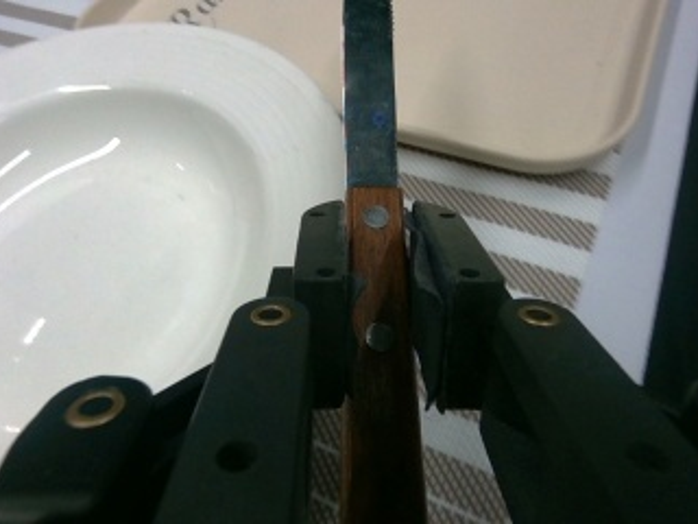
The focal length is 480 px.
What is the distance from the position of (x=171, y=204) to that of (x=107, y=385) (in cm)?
12.9

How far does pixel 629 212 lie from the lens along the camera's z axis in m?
0.16

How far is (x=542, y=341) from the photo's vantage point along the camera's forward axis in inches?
2.70

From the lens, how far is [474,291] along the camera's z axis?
0.253ft

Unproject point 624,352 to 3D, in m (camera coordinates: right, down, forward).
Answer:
(0.082, 0.027, 0.140)

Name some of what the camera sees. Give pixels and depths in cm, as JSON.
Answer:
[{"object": "knife", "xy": [371, 140], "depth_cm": 11.3}]

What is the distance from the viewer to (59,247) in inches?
7.07

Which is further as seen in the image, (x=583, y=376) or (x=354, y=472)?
(x=354, y=472)

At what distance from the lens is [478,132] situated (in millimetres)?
184

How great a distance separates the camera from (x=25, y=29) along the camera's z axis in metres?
0.27

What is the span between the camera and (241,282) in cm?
14.8

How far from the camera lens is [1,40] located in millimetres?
270

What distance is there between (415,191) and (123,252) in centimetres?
11.1

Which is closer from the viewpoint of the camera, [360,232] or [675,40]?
[360,232]

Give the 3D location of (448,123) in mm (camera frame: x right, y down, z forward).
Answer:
(39, -55, 188)

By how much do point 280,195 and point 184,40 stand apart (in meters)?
0.09

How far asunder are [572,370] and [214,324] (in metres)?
0.11

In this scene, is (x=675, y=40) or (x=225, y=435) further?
(x=675, y=40)
